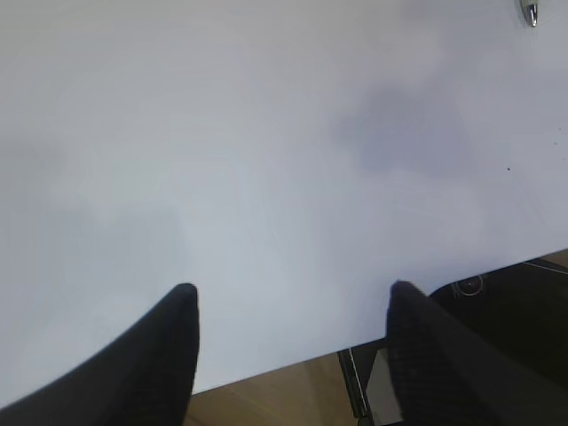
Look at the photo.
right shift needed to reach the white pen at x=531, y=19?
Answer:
yes
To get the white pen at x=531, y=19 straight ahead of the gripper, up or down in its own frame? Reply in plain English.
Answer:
For pointing at the white pen at x=531, y=19, the required vertical shift in the tool frame is up.
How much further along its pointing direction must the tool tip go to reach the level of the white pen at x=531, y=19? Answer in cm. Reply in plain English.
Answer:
The fingertips would come level with the white pen at x=531, y=19 after a forward move of 27.1 centimetres.
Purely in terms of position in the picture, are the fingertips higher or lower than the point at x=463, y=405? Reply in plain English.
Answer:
The fingertips are higher in the picture.
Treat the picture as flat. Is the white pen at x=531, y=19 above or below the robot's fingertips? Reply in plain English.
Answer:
The white pen at x=531, y=19 appears above the robot's fingertips in the picture.
